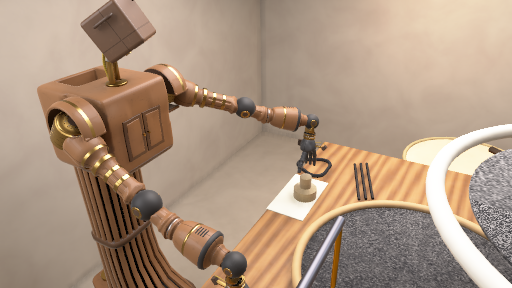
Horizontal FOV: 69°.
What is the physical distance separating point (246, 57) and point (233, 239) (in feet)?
5.84

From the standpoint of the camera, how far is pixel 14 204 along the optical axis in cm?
191.8

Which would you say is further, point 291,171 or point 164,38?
point 291,171

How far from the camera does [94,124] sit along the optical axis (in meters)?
1.20

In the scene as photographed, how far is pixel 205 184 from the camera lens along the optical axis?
3.34 m

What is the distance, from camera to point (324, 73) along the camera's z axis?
3588mm

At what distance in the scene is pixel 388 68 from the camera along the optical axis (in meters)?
3.27

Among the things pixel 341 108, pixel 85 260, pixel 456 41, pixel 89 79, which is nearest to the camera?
pixel 89 79

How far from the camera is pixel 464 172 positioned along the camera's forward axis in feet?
7.13

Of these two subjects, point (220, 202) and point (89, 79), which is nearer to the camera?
point (89, 79)

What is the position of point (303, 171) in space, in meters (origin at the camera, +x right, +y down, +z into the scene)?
(0.276, 0.160, 2.158)

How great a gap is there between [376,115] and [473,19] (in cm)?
109.5

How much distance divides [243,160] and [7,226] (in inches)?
84.29

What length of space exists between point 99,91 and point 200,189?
2.06 m

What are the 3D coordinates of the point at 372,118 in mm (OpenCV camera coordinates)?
(1110, -243, 3541)

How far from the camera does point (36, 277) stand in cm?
212.6

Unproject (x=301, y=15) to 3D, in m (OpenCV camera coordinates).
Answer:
(0.423, -1.195, 3.456)

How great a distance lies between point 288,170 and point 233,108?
6.381ft

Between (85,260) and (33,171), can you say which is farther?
(85,260)

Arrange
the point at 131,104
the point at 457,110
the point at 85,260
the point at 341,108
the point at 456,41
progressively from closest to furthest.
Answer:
the point at 131,104
the point at 85,260
the point at 456,41
the point at 457,110
the point at 341,108

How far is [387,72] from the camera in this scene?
328.8 centimetres

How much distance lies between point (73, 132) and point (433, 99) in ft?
9.62

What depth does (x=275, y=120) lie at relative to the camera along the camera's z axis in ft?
5.69
